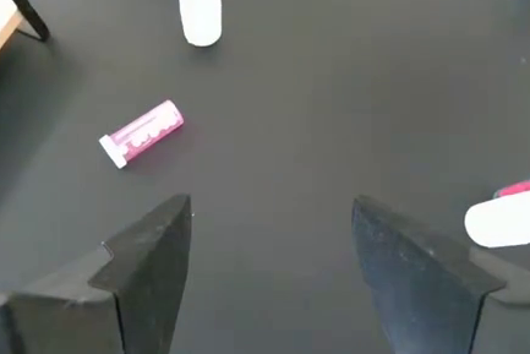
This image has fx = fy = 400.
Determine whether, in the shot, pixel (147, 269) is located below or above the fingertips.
In the shot, pixel (147, 269) is below the fingertips.

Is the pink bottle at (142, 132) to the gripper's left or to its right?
Looks like left.

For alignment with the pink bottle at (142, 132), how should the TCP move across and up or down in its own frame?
The gripper should go 84 millimeters left and 42 millimeters down.

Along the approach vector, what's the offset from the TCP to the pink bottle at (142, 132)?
Looks like 193 millimeters.

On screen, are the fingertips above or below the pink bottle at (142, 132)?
In the image, the fingertips are below the pink bottle at (142, 132).

